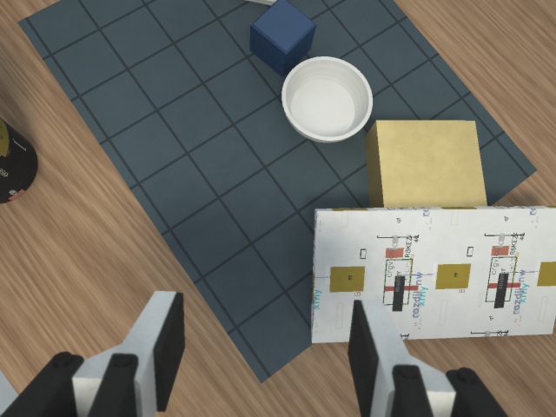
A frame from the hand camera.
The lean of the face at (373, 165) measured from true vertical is 0°.
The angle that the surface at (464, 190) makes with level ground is 0°.
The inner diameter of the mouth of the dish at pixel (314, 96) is 6.0 centimetres.
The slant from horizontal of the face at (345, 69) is 75°.
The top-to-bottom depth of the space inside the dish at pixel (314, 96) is 1.7 centimetres.
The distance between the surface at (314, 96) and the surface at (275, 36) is 5.2 centimetres.
